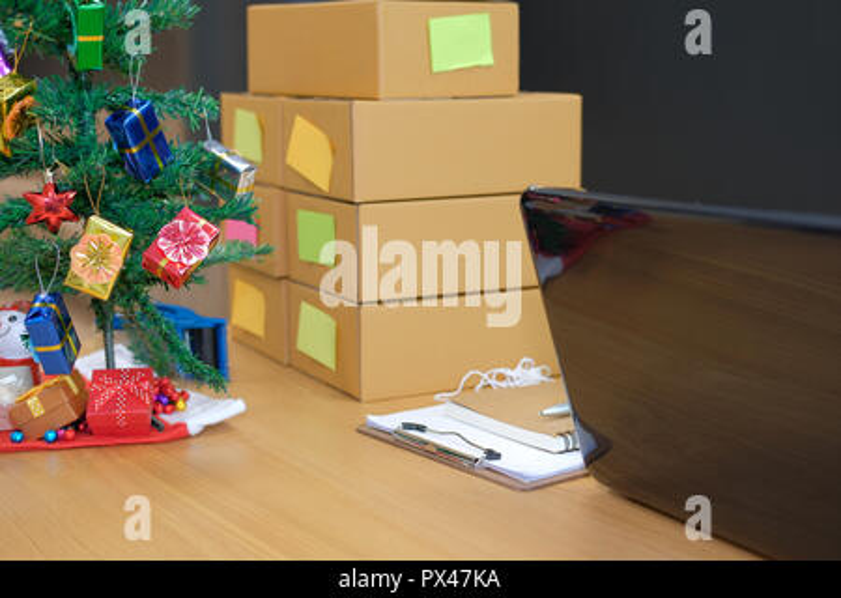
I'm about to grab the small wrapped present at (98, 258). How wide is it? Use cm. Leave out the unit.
3.8
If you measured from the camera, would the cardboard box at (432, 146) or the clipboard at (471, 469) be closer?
clipboard
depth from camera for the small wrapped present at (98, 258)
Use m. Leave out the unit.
1.131
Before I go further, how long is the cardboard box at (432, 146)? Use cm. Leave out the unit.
23.6
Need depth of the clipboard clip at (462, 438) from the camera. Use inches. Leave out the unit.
45.5
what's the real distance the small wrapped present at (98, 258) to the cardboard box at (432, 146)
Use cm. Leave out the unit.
30.2
